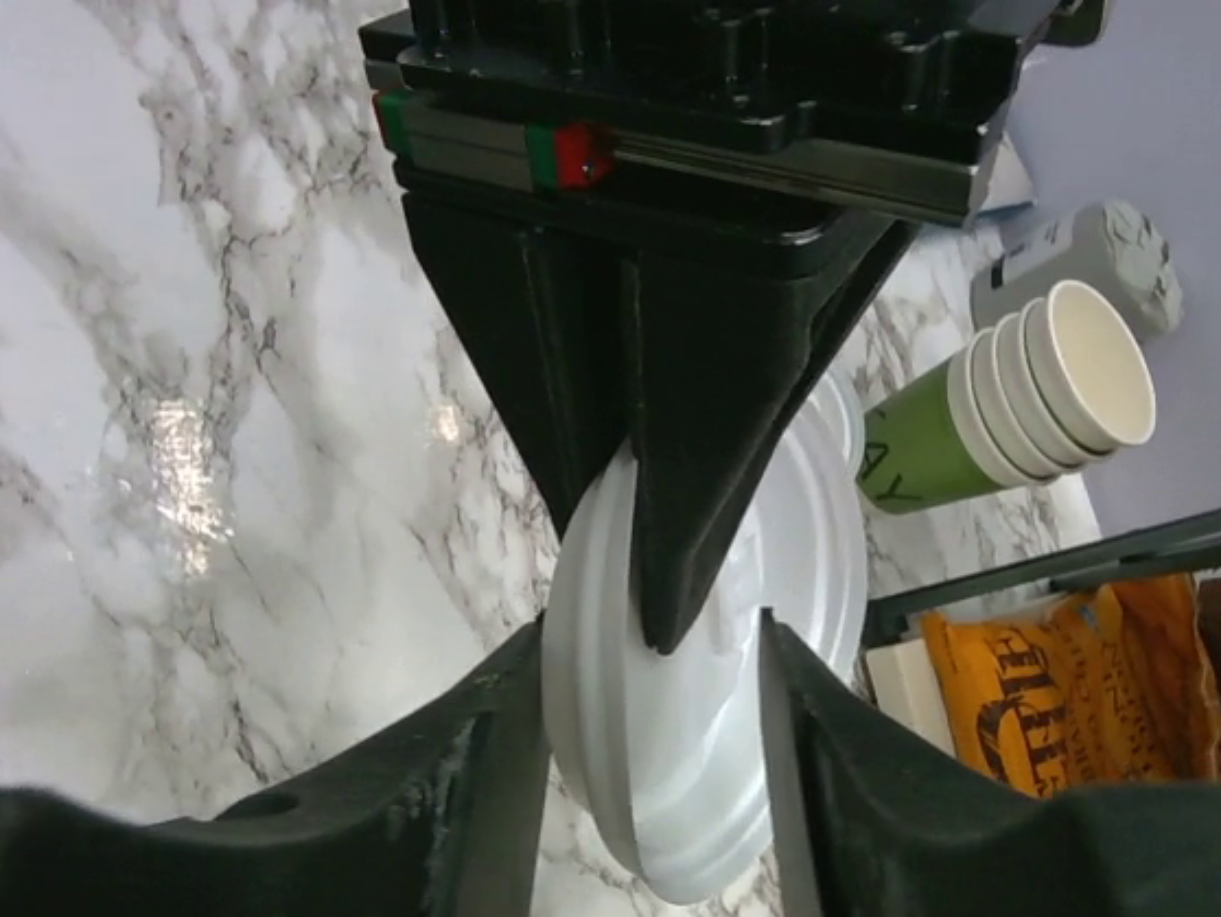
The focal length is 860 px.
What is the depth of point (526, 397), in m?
0.13
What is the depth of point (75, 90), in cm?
32.2
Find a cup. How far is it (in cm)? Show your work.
Location: (1090, 373)
Opposite edges: (1050, 291), (1127, 444)
Apparent size = √((1127 - 1050)² + (444 - 291)²) = 171 px
Actual size ≈ 8.2 cm
Distance = focal length · actual size / apparent size = 860 · 8.2 / 171 = 41.2 cm
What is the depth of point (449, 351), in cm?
38.7
